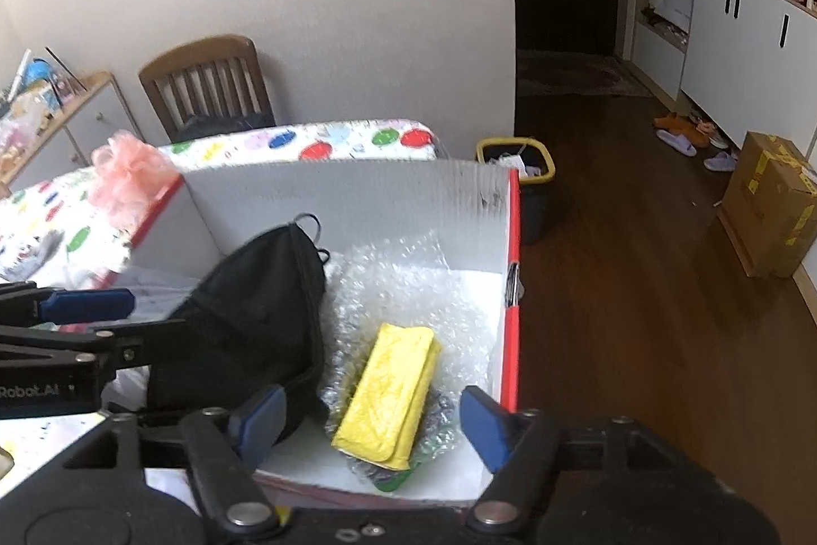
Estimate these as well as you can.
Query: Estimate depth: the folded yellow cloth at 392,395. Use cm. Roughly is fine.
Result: 23 cm.
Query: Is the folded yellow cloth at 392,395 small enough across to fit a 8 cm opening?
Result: Yes.
